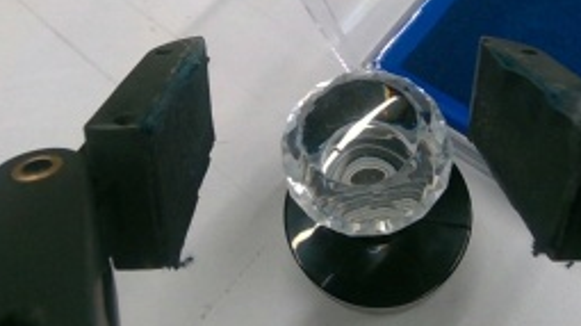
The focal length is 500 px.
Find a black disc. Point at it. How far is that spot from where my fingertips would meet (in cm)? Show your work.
Where the fingertips would meet: at (339, 86), depth ≈ 10.8 cm
Black disc: at (374, 272), depth ≈ 13.1 cm
Ahead = object depth - fingertip depth = 13.1 - 10.8 = 2.3 cm
Right of the fingertips ≈ 1.0 cm
Down from the fingertips ≈ 4.8 cm
Distance = sqrt(ahead^2 + right^2 + down^2) = sqrt(2.3^2 + 1.0^2 + 4.8^2) = 5.4 cm
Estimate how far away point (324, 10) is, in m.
0.200
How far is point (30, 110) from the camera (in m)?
0.198
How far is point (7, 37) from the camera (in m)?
0.217
